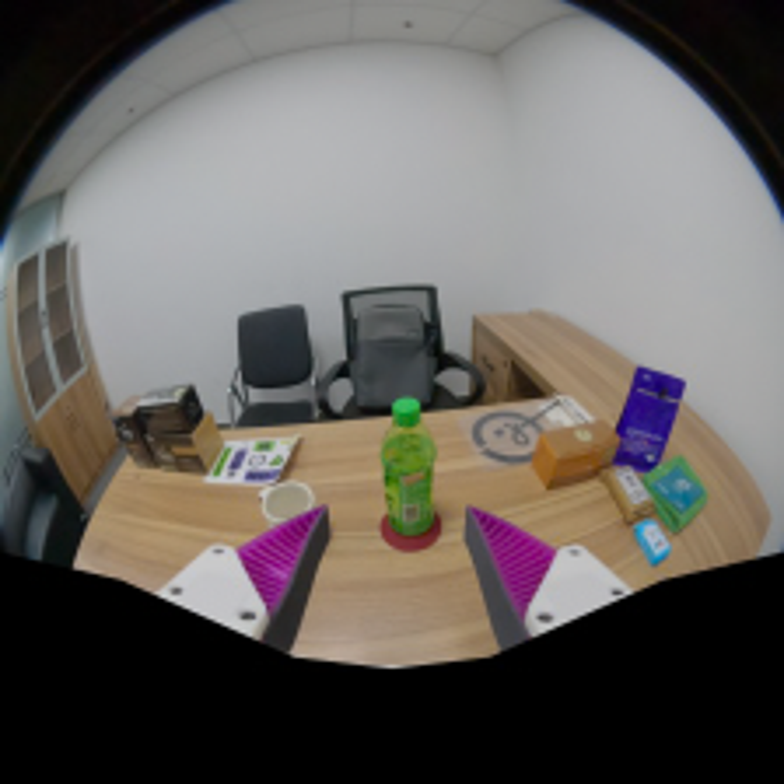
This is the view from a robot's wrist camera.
The straight-line distance between the purple box at pixel (x=652, y=414) and the wooden table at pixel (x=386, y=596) is 20.7 inches.
Of the red coaster and the book, the more distant from the viewpoint is the book.
Measured point to point, the dark bag at pixel (x=162, y=428) and the red coaster at pixel (x=411, y=544) are 19.3 inches apart.
The distance between the lens and the white cup is 15.1 inches.
The green bottle measures 2.1 inches across.
